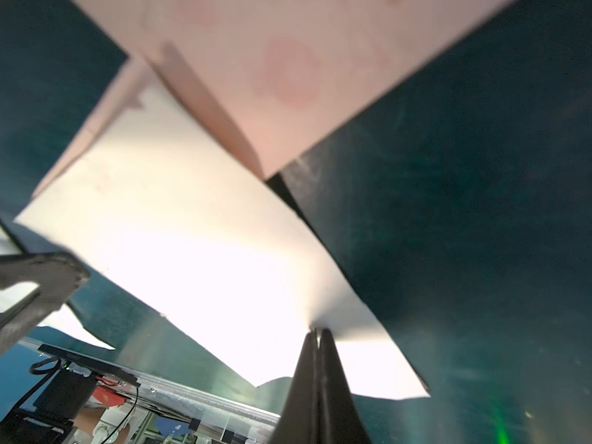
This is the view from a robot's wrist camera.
* **real distance the point at (275,421) to the letter paper @ (208,269):** 13 in.
